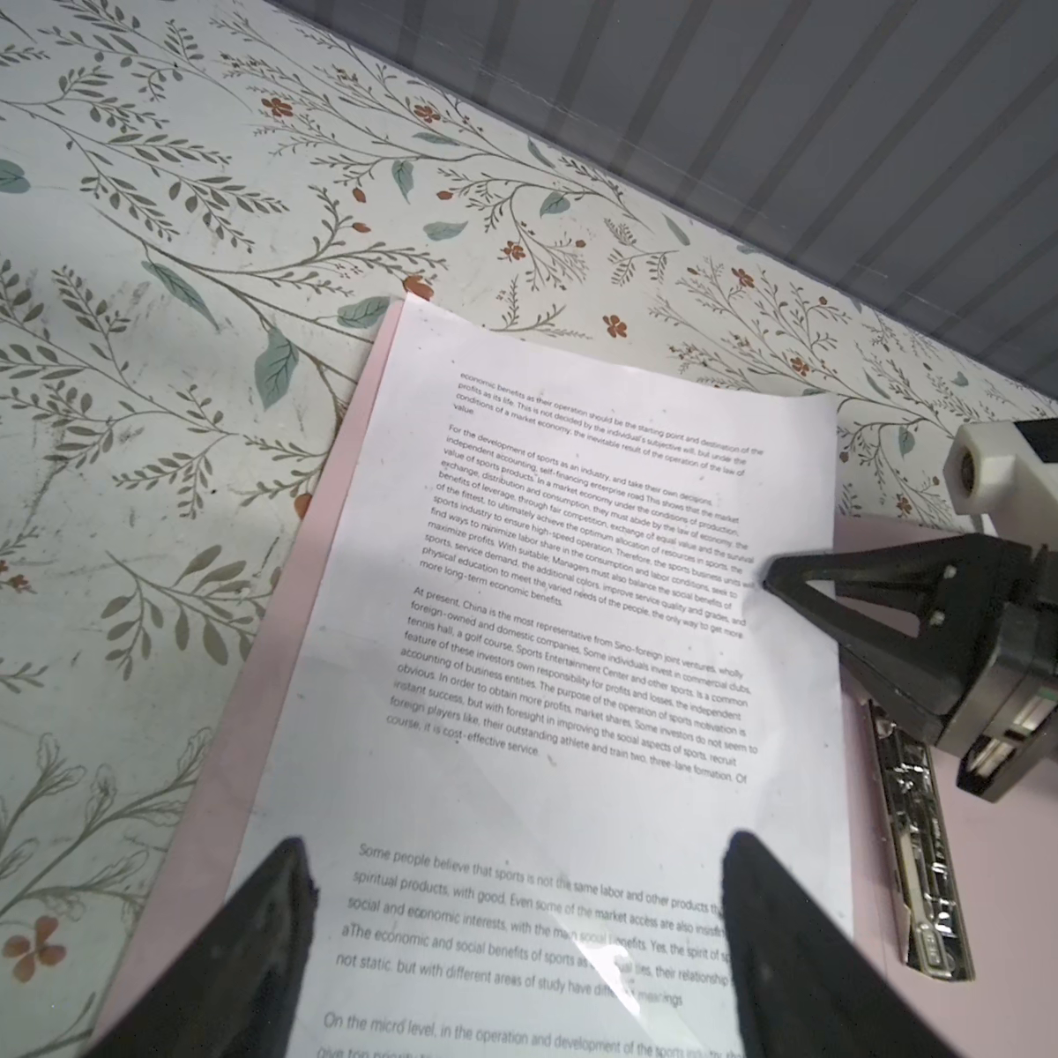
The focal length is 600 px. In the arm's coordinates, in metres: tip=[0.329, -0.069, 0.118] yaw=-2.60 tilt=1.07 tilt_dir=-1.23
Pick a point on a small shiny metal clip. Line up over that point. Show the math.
Small shiny metal clip: pixel (929, 901)
Going straight down, the gripper lands at: (385, 903)
Offset right in the picture ≈ 0.216 m
Offset up in the picture ≈ 0.002 m
Picture right, in the arm's axes = (cos(yaw), sin(yaw)) = (cos(-2.60), sin(-2.60)) = (-0.857, -0.516)
Picture up, in the arm's axes = (-sin(yaw), cos(yaw)) = (0.516, -0.857)
Move = offset right · picture right + offset up · picture up = 0.216 · (-0.857, -0.516) + 0.002 · (0.516, -0.857) = (-0.184, -0.113) m
Target = tip + move = (0.329, -0.069) + (-0.184, -0.113) = (0.145, -0.182) m
Distance to move = √((-0.184)² + (-0.113)²) = 0.216 m
Lined up to begin with (within 0.02 m)? 0.216 ≥ 0.02, so no
